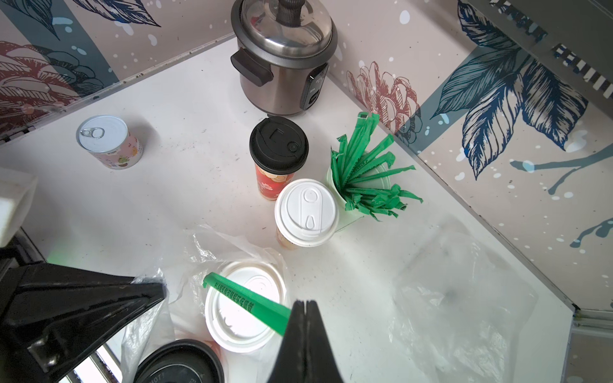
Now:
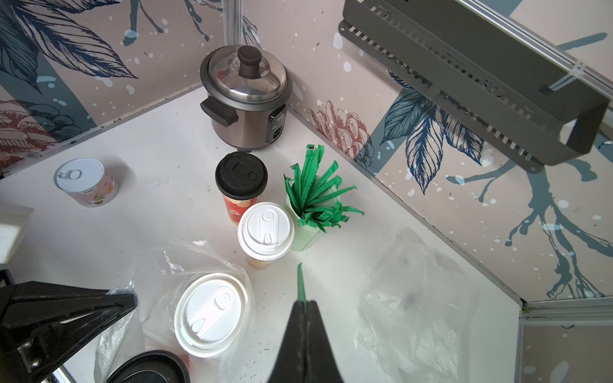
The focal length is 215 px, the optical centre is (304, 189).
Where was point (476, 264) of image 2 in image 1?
[525, 262]
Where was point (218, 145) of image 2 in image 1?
[247, 109]
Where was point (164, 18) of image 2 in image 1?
out of view
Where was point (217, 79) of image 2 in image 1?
[250, 25]
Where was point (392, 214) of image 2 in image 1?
[436, 199]
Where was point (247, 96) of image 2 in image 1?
[285, 48]
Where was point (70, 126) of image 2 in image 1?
[91, 79]
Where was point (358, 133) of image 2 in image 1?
[405, 102]
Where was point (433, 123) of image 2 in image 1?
[508, 94]
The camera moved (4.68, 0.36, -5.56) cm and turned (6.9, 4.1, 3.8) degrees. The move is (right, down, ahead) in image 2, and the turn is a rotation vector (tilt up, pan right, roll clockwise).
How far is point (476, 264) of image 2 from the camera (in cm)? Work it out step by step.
Match in image 1: (525, 262)
Lens distortion: small
With the camera's turn undone = (525, 262) rotated by (-6.9, -4.1, -3.8) degrees = (509, 272)
Disparity in x = 509 - 476 = 33 px
Pixels from centre = 509 - 304 = 205 px
Depth = (focal length * move right - pixels from centre * move ahead) / disparity = (215 * 4.68 - 205 * (-5.56)) / 33 = (1006.2 - (-1139.8)) / 33 = 2146 / 33 = 65.0 cm
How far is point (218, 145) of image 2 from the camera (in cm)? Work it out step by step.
Match in image 1: (247, 109)
Lens distortion: small
With the camera's turn undone = (247, 109) rotated by (-6.9, -4.1, -3.8) degrees = (228, 140)
Disparity in x = 228 - 218 = 10 px
Pixels from centre = 228 - 304 = -76 px
Depth = (focal length * move right - pixels from centre * move ahead) / disparity = (215 * 4.68 - (-76) * (-5.56)) / 10 = (1006.2 - 422.56) / 10 = 583.64 / 10 = 58.4 cm
